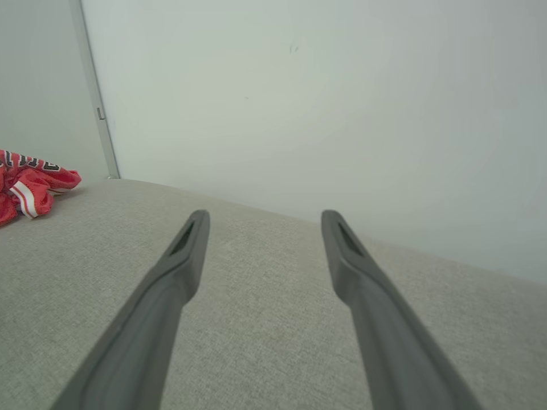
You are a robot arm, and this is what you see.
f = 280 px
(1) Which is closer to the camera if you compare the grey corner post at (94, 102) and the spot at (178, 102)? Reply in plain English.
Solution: The spot at (178, 102) is the nearer one.
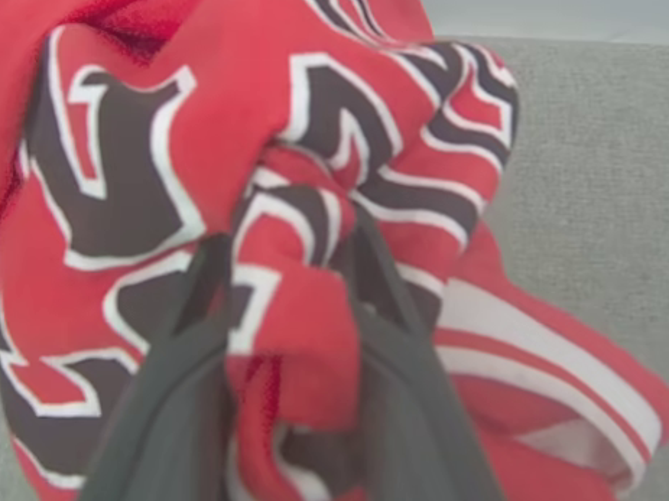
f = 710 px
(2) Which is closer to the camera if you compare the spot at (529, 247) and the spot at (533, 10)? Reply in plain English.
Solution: The spot at (529, 247) is the nearer one.
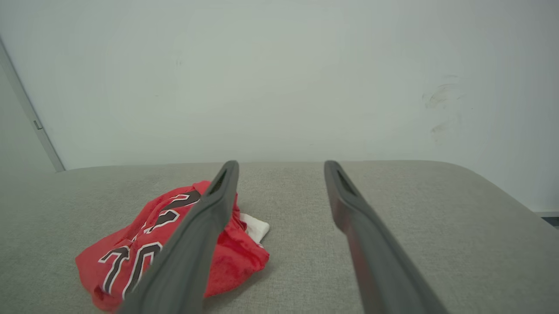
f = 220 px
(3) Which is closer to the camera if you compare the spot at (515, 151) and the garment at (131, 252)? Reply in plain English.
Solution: The garment at (131, 252) is the nearer one.
